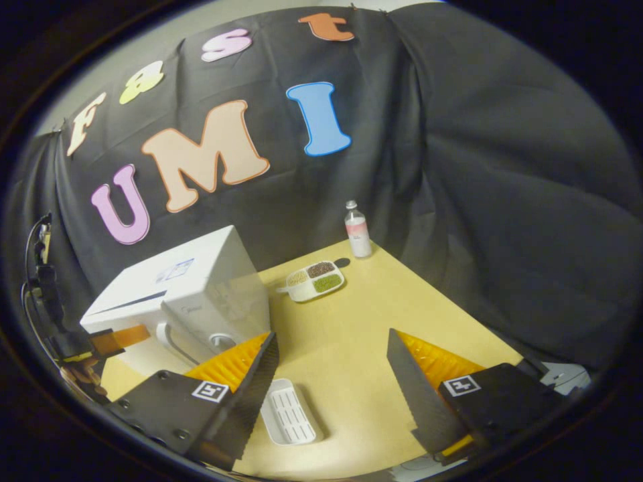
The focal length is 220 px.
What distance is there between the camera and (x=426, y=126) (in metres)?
0.642

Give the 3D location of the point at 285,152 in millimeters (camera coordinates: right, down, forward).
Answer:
(-114, -315, 618)

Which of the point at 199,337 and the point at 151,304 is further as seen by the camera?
the point at 199,337

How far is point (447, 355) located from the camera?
89mm

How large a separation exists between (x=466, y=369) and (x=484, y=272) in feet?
2.641

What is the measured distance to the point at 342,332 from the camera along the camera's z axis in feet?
1.349

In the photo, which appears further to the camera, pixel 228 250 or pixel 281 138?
pixel 281 138

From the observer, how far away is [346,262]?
2.167 ft

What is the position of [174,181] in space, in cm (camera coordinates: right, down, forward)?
(-48.1, -22.2, 55.1)

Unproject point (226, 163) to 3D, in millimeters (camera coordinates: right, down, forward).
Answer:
(-296, -274, 580)

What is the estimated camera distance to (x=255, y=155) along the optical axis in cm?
59.6

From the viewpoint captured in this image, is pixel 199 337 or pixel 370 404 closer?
pixel 370 404

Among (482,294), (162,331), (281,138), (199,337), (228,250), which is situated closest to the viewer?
(162,331)

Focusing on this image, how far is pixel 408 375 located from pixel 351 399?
267 millimetres

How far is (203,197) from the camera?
60.5 cm

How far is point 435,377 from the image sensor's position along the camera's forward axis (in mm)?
72

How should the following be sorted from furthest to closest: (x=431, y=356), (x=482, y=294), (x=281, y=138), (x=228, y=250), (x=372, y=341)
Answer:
1. (x=482, y=294)
2. (x=281, y=138)
3. (x=228, y=250)
4. (x=372, y=341)
5. (x=431, y=356)

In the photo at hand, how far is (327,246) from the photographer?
79.1 cm

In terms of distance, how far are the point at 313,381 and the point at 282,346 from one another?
13.0 centimetres

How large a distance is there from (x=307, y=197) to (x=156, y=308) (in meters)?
0.580

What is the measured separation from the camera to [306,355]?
37.6 centimetres

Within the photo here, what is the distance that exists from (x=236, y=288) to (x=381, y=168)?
647 mm

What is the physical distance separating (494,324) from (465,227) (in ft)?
1.649
